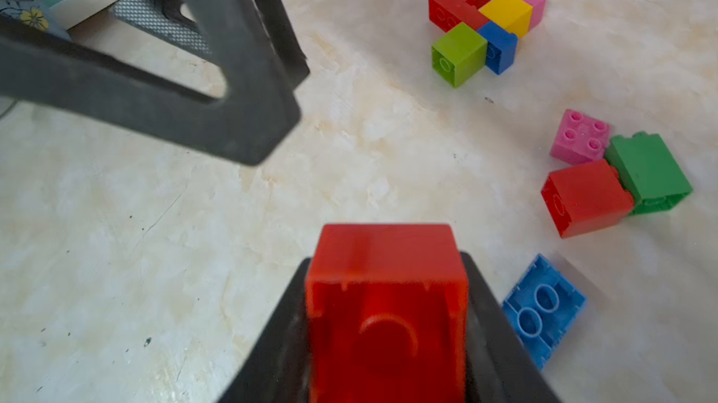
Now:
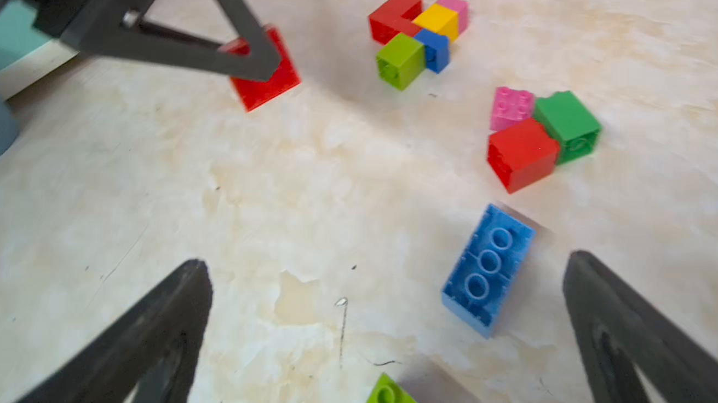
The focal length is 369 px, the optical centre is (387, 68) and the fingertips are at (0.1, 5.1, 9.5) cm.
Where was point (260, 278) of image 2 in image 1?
[286, 268]
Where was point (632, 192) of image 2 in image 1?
[713, 270]
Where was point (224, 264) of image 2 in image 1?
[253, 245]
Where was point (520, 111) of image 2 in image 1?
[590, 146]
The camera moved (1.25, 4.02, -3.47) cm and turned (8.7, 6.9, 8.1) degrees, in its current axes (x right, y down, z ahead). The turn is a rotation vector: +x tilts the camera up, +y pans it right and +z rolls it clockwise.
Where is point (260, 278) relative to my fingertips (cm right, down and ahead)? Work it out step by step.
Same point in image 1: (286, 268)
Lens distortion: small
With the camera's turn undone = (286, 268) rotated by (-8.7, -6.9, -8.1) degrees = (261, 376)
Shift in y = 376 - 278 = 98 px
Pixels from centre = 376 - 68 = 308 px
Depth = (focal length * move down - pixels from centre * move ahead) / shift = (369 * 4.02 - 308 * (-3.47)) / 98 = (1483.38 - (-1068.76)) / 98 = 2552.14 / 98 = 26.0 cm
Right of the camera ~ -9.0 cm
Down from the camera ~ 13.8 cm
Offset = (right, down, depth) - fingertips = (-9.0, 13.8, 26.0) - (0.1, 5.1, 9.5) = (-9.1, 8.7, 16.5) cm
Is that point where the fingertips would close? no
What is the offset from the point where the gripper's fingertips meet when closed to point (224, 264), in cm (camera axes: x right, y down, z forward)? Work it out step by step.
Same point in image 1: (253, 245)
Lens distortion: small
With the camera's turn undone = (253, 245) rotated by (-8.7, -6.9, -8.1) degrees = (219, 356)
Shift in y = 356 - 264 = 92 px
Pixels from centre = 356 - 68 = 288 px
Depth = (focal length * move down - pixels from centre * move ahead) / shift = (369 * 4.02 - 288 * (-3.47)) / 92 = (1483.38 - (-999.36)) / 92 = 2482.74 / 92 = 27.0 cm
Right of the camera ~ -12.0 cm
Down from the camera ~ 13.5 cm
Offset = (right, down, depth) - fingertips = (-12.0, 13.5, 27.0) - (0.1, 5.1, 9.5) = (-12.1, 8.4, 17.5) cm
Is that point where the fingertips would close? no
